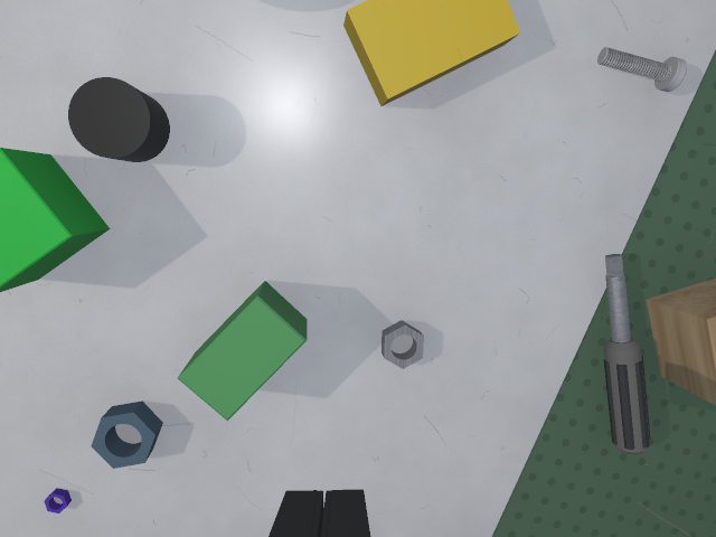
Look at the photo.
Query: Let me know the depth of the cap at 118,121. Report lengths in m. Return JSON.
Result: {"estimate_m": 0.208}
Query: Could you estimate how far the block at 245,351 is from the camera? Report lengths in m. Return JSON.
Result: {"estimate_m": 0.218}
Query: How far back from the lens is the screwdriver at 624,369? Report lengths in m. Return JSON.
Result: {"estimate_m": 0.259}
Query: If I'm looking through this camera, how far away is the spot at 366,313? Report lengths in m. Return JSON.
Result: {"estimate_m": 0.260}
Query: How far is the spot at 313,85 from me, looking through this camera? Report lengths in m. Return JSON.
Result: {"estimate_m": 0.242}
Query: How far does the nut at 406,356 lie from the point of view of this shot? Report lengths in m. Return JSON.
Result: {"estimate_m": 0.259}
